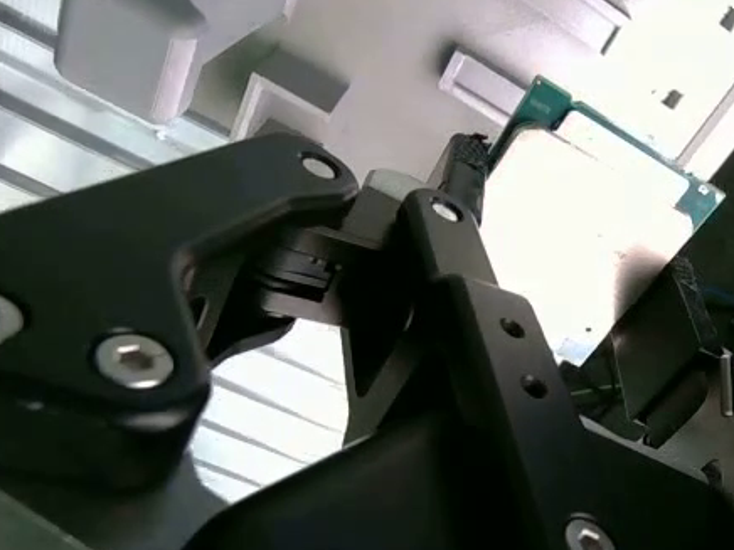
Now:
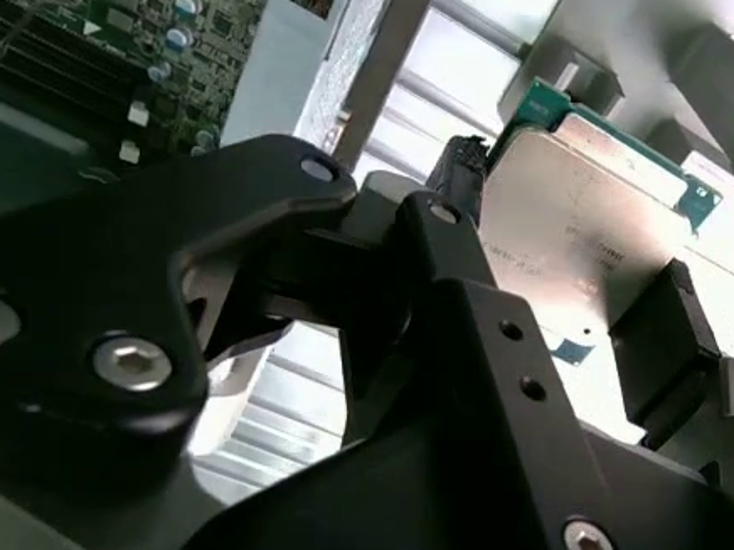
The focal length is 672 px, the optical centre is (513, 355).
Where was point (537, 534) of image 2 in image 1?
on the gripper
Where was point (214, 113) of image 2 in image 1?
out of view
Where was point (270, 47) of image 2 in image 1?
out of view
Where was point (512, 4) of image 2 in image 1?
out of view
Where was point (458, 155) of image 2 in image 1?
on the gripper
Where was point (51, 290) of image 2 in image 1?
on the gripper
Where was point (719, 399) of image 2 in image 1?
on the gripper
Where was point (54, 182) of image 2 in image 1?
out of view
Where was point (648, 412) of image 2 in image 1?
on the gripper
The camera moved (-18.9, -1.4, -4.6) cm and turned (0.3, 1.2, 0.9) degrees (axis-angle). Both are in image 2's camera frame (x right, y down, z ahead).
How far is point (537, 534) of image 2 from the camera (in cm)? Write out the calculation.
Same point in image 1: it moves with the camera, so can't triangulate
Depth by eye ≈ 6.6 cm
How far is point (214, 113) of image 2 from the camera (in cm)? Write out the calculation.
Same point in image 1: out of view, so can't triangulate
Depth by eye ≈ 31.3 cm
